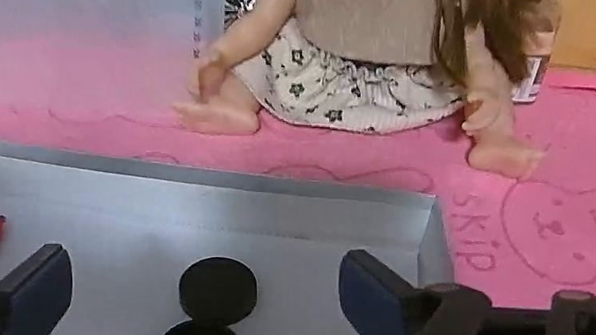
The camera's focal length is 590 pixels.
A lid slides in horizontally and hides the black round disc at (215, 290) only after hiding the doll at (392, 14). From which side of the image does it enter: left or right?
right

For someone standing behind the camera and looking the same way, is the doll to their right or left?
right

Going from the top of the image toward the bottom, which do you get to later: the doll or the black round disc?
the black round disc

